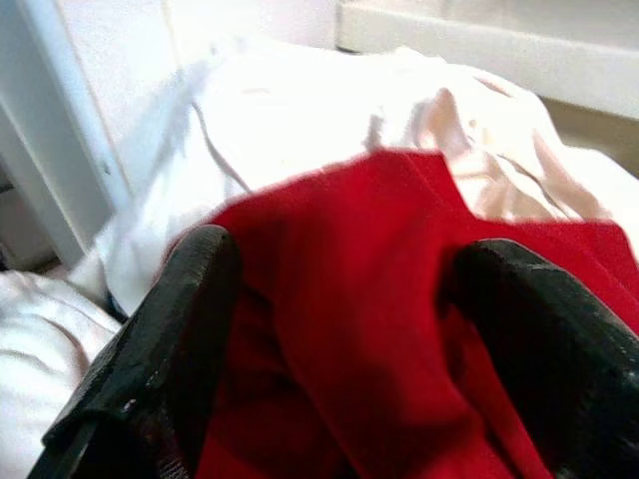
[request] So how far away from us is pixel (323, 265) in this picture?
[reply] about 9.5 cm
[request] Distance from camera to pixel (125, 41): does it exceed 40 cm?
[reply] nope
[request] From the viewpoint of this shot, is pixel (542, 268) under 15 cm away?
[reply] yep
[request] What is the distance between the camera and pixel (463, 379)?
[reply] about 8.9 cm
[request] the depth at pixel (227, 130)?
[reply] about 17.0 cm
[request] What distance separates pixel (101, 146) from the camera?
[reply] about 24.1 cm
